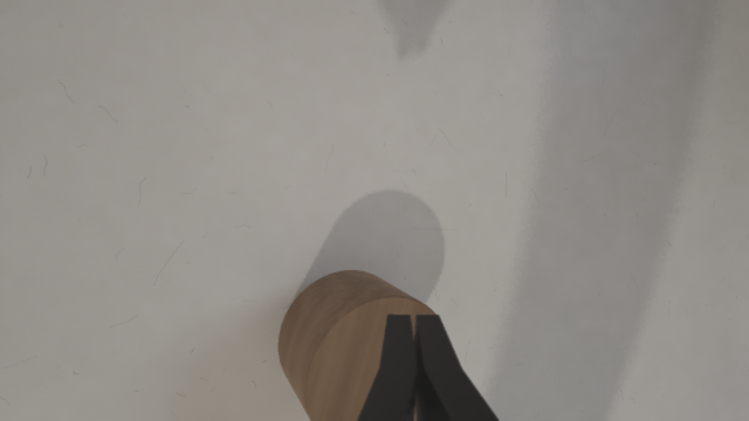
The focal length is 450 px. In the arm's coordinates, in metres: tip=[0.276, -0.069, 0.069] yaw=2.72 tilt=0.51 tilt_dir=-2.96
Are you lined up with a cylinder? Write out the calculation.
Cylinder: at (339, 340)
Going straight down, the gripper lands at: (291, 253)
Error right in the picture ≈ 0.006 m
Error up in the picture ≈ -0.024 m
Picture right, in the arm's axes = (cos(yaw), sin(yaw)) = (cos(2.72), sin(2.72)) = (-0.912, 0.409)
Picture up, in the arm's axes = (-sin(yaw), cos(yaw)) = (-0.409, -0.912)
Move = error right × picture right + error up × picture up = 0.006 × (-0.912, 0.409) + (-0.024) × (-0.409, -0.912) = (0.004, 0.024) m
Target = tip + move = (0.276, -0.069) + (0.004, 0.024) = (0.280, -0.045) m
Length of the move = √(0.004² + 0.024²) = 0.024 m
Lined up (within 0.02 m)? 0.024 ≥ 0.02, so no
